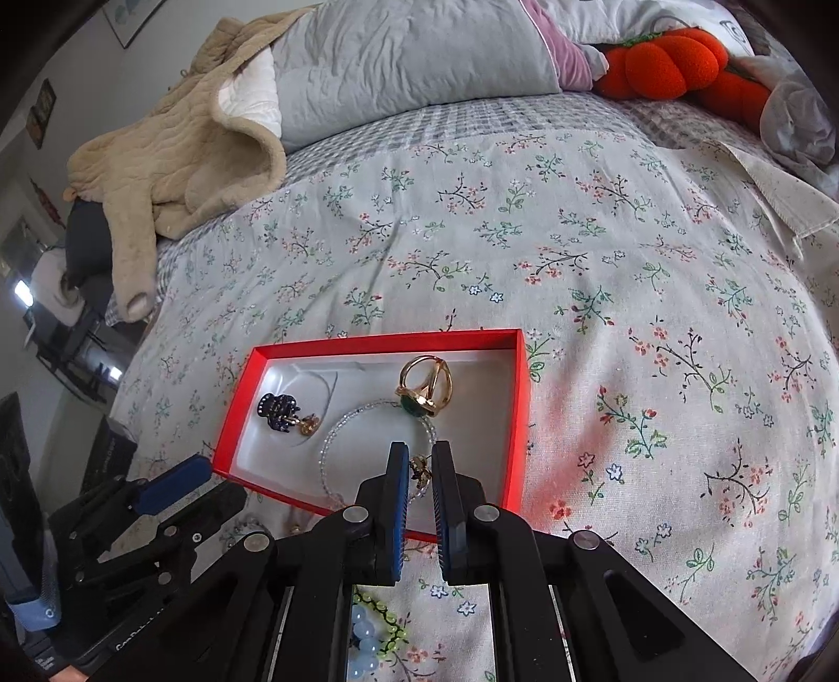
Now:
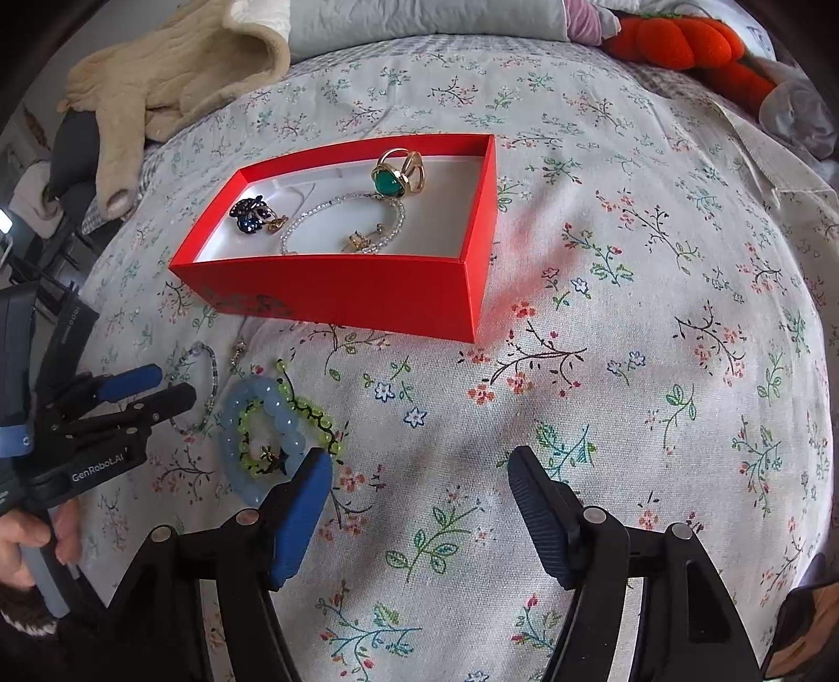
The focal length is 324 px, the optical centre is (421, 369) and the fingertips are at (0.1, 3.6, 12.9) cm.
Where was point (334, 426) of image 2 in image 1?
[398, 616]
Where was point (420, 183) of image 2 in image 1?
[448, 396]
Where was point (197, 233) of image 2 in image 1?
[229, 428]
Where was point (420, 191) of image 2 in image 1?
[449, 401]
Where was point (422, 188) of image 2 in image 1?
[451, 398]
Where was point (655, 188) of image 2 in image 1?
[686, 302]
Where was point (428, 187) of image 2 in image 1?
[457, 392]
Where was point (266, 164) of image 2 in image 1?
[282, 347]
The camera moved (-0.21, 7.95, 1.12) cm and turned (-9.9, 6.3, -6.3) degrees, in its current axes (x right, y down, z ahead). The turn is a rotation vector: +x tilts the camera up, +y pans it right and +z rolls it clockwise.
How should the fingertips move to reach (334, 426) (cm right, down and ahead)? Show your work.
Match in image 1: (398, 616)
Lens distortion: too large to triangulate
Depth ~ 14.7 cm
Right of the camera ~ -4.1 cm
Down from the camera ~ 2.7 cm
From the fingertips = (right, down, depth) - fingertips = (-4.1, 2.7, 14.7) - (0.1, 3.6, 12.9) = (-4.2, -0.9, 1.8) cm
Between the fingers? no
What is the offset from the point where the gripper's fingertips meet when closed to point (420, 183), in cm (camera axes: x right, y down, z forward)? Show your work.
Match in image 1: (448, 396)
Lens distortion: too large to triangulate
Depth ~ 14.3 cm
Right of the camera ~ 0.0 cm
Down from the camera ~ -9.3 cm
From the fingertips = (right, down, depth) - fingertips = (0.0, -9.3, 14.3) - (0.1, 3.6, 12.9) = (-0.1, -12.9, 1.4) cm
Between the fingers? no
